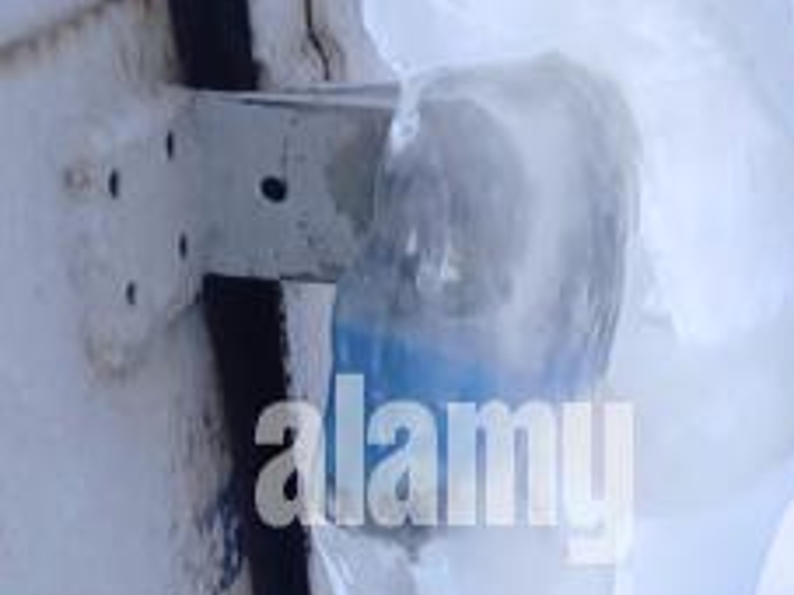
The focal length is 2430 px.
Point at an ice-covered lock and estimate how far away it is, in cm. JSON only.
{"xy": [491, 246], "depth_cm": 47.8}
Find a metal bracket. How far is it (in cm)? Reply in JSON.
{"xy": [218, 201], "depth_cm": 48.9}
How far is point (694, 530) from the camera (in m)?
0.59
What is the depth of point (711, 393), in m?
0.56
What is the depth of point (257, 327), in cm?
52.0
